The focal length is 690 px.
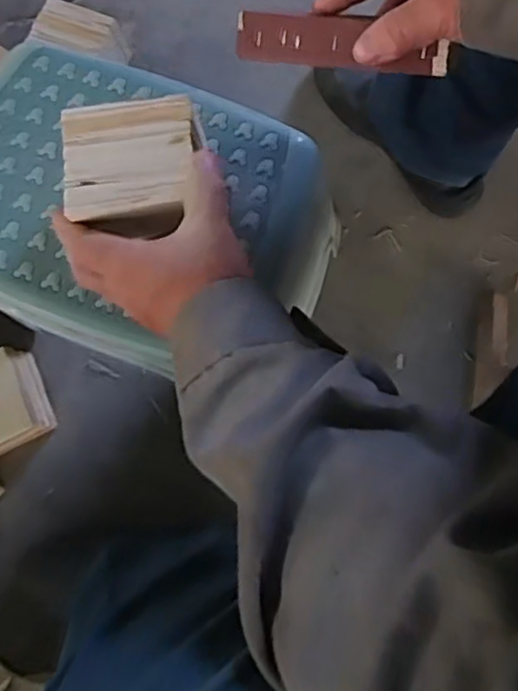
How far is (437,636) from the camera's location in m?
0.283

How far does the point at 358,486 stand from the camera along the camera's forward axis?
0.337 m

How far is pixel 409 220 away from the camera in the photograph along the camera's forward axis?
85.4 cm

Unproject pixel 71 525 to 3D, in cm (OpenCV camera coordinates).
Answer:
(-20.2, 18.1, 84.9)

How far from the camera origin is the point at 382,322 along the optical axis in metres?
0.836

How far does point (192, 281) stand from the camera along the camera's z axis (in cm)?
44.2

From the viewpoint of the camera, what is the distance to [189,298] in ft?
1.449

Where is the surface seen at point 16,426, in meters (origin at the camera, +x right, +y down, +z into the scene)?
(-0.259, 0.073, 0.811)

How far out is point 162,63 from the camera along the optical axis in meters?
0.910

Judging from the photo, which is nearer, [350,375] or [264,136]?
[350,375]

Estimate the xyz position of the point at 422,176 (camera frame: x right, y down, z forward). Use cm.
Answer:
(18.8, -19.6, 75.5)

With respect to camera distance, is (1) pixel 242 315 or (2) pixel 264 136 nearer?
(1) pixel 242 315

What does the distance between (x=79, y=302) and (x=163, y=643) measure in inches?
10.55

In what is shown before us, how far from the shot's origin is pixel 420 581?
28.7 cm

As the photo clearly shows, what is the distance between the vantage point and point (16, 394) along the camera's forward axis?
814 millimetres

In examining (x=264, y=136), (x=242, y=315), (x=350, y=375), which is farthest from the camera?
(x=264, y=136)

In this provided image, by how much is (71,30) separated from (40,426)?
1.558ft

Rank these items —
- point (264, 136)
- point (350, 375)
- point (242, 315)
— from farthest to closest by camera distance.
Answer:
1. point (264, 136)
2. point (242, 315)
3. point (350, 375)

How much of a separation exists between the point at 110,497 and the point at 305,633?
22.32 inches

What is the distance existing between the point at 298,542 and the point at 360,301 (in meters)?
0.529

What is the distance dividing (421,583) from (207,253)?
23.2 centimetres

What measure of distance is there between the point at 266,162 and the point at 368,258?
0.323m
